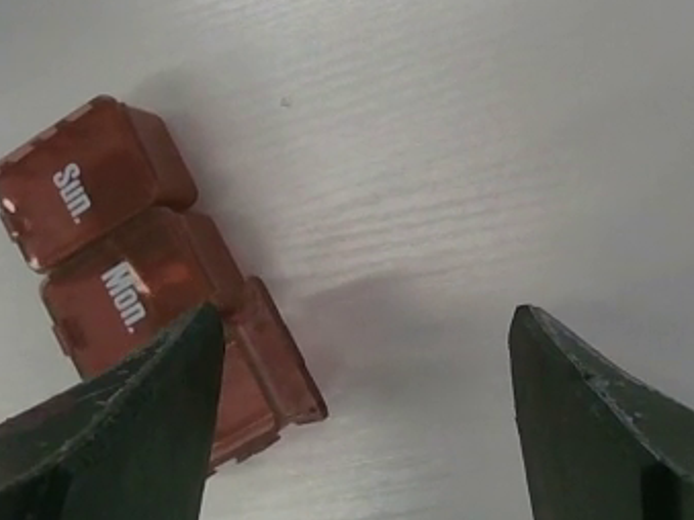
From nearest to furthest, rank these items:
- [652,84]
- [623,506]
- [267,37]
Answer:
[623,506] → [652,84] → [267,37]

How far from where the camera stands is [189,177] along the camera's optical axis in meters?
0.19

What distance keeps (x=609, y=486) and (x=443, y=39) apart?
0.12m

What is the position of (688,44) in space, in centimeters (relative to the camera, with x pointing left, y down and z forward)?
(-7.4, -4.6, 16.7)

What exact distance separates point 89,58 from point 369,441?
12.0 centimetres

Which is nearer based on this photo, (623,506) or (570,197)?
(623,506)

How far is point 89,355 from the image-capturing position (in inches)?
7.22

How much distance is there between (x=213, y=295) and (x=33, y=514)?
107 mm

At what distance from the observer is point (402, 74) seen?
18.4cm

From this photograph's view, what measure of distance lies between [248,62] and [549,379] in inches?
4.53

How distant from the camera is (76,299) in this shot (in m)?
0.18

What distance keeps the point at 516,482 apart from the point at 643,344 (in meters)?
0.04

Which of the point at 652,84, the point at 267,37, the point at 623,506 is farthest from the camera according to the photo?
the point at 267,37

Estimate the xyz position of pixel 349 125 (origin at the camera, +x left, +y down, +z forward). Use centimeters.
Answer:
(-0.1, -3.2, 18.8)

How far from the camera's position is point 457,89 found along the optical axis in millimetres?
181

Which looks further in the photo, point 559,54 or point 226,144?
point 226,144

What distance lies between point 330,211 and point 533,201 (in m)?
0.05

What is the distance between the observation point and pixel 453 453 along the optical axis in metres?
0.18

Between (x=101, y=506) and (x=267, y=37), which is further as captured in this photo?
(x=267, y=37)

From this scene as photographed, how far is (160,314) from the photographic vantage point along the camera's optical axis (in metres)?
0.18

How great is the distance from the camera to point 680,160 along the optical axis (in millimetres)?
168

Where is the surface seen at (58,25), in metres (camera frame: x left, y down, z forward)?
(0.075, -0.061, 0.209)

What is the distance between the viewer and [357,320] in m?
0.19
